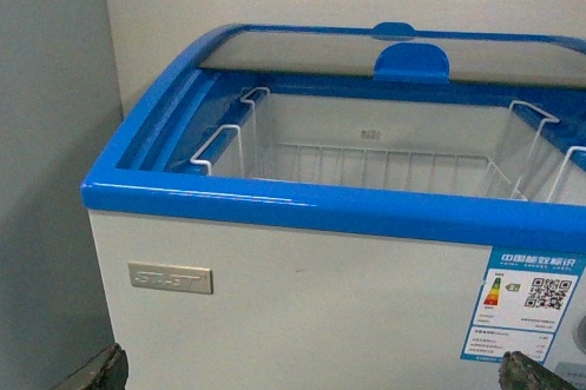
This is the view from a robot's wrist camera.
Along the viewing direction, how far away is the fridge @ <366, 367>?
~40.1 cm

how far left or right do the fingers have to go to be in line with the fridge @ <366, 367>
right: 7.3 cm

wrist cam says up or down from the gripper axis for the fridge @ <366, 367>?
down

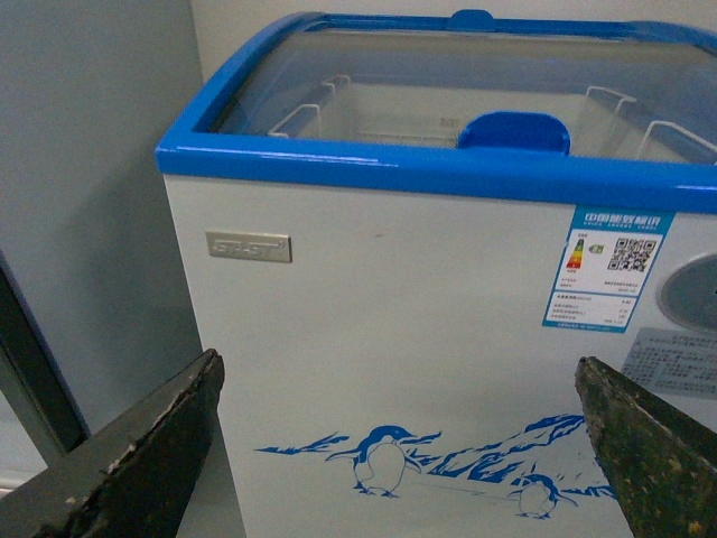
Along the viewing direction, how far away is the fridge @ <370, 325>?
~38.5 cm

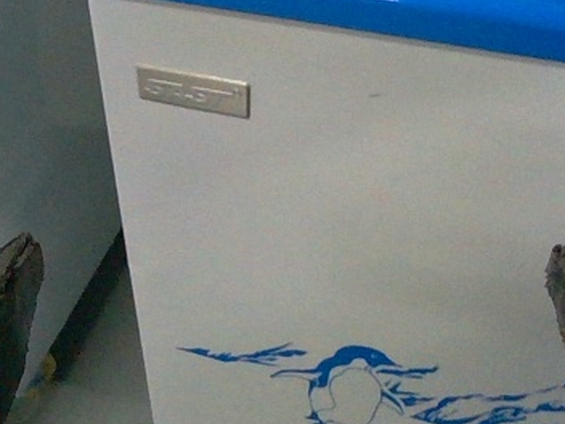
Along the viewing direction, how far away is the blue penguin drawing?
~49.2 cm

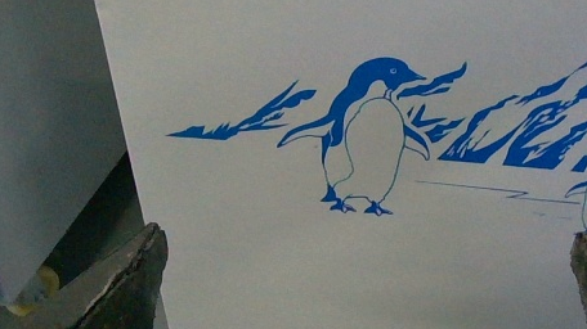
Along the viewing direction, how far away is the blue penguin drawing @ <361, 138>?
~35.7 cm

